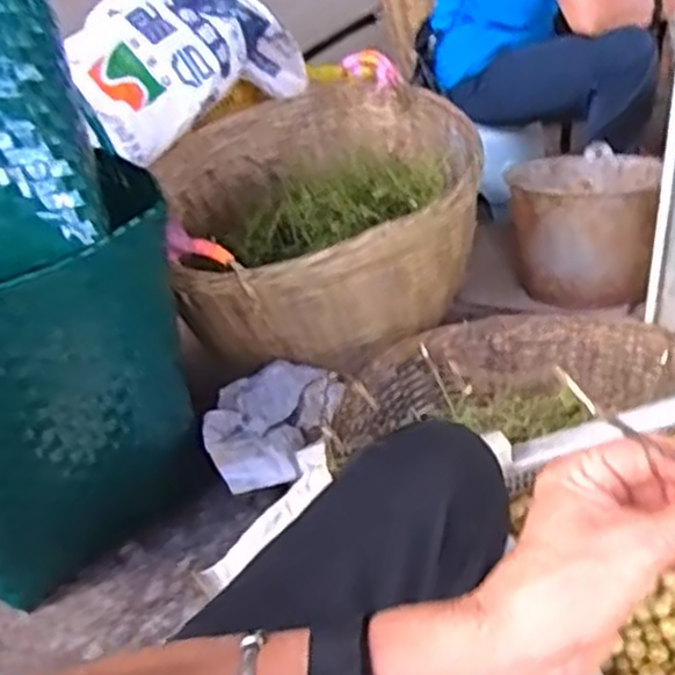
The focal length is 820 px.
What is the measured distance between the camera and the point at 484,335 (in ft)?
4.049

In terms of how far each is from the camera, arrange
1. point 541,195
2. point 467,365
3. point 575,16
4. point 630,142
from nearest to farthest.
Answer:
point 467,365
point 541,195
point 575,16
point 630,142

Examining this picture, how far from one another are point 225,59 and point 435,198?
79.0 centimetres

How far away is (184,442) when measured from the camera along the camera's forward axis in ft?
3.962

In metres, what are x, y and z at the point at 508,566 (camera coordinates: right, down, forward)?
(0.067, 0.089, 0.307)

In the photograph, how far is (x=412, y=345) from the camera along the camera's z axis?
119.2 cm

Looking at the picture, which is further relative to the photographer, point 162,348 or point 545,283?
point 545,283

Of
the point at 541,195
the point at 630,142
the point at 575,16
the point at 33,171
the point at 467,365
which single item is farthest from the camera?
the point at 630,142

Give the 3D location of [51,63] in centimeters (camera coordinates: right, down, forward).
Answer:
(-28.9, -27.5, 92.4)

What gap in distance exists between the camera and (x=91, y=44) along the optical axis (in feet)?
5.459

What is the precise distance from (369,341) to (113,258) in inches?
19.32

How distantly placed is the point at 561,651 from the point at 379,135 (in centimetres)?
145.0

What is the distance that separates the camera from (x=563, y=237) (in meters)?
1.527

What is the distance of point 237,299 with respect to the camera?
125.6cm

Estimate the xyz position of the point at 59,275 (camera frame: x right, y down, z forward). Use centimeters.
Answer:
(-28.6, -6.0, 90.6)

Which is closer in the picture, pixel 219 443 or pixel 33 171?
pixel 33 171

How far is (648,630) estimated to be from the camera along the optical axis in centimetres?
54.1

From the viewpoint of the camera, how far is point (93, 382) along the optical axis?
1.013m

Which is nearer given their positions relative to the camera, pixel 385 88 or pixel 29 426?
pixel 29 426

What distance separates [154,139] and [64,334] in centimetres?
80.6

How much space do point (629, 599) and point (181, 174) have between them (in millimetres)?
1438

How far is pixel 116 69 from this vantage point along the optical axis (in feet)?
5.470

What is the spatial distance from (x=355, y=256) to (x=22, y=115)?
465mm
